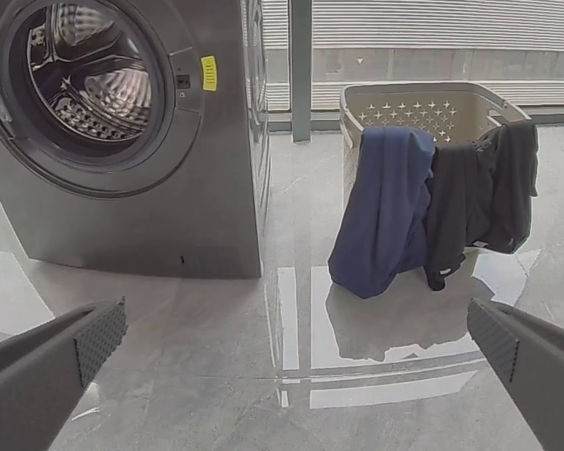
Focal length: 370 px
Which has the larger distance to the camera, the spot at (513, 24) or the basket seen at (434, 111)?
spot at (513, 24)
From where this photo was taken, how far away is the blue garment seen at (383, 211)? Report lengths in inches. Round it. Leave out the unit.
26
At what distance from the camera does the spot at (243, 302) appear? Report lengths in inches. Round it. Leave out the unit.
31
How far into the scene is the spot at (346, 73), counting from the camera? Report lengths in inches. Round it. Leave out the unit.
51
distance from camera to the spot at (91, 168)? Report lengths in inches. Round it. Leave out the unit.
25
